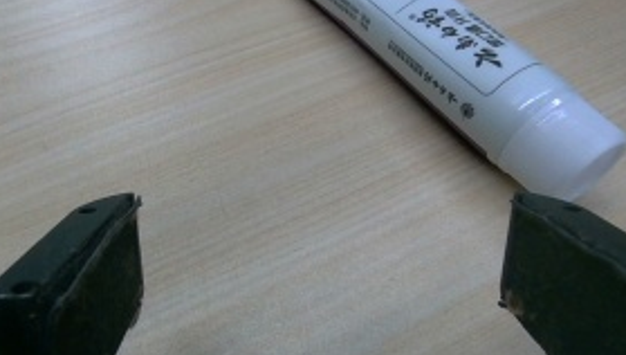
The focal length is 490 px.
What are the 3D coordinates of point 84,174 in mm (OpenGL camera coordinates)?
(-71, 1, -147)

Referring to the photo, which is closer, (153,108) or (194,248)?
(194,248)

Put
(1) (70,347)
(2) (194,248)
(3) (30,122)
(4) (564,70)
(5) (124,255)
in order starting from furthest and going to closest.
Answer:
(4) (564,70), (3) (30,122), (2) (194,248), (5) (124,255), (1) (70,347)

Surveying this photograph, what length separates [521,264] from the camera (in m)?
0.088

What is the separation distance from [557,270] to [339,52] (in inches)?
5.05

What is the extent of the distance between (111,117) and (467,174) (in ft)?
0.388

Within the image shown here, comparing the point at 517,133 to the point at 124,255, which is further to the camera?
the point at 517,133

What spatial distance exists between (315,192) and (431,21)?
6.7 cm

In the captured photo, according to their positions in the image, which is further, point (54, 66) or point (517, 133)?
point (54, 66)

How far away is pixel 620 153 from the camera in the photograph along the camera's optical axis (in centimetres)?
13.6

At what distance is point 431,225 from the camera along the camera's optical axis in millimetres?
144

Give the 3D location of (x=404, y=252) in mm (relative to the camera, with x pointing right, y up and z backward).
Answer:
(26, -21, -139)

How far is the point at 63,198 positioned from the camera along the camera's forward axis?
0.141 metres

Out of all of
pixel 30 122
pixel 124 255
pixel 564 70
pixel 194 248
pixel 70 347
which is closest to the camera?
pixel 70 347

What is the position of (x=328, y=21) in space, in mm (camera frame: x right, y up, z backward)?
(6, 63, -197)

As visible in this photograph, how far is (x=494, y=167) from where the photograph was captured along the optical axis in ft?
0.522

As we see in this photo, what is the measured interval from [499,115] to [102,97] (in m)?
0.129

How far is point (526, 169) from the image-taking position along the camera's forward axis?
140mm

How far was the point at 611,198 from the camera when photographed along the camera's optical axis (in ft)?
0.504

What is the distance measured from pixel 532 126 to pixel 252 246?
3.32 inches

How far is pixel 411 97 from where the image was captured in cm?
17.5

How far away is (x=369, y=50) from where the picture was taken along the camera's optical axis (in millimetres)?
189

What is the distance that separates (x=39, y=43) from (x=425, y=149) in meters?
0.148
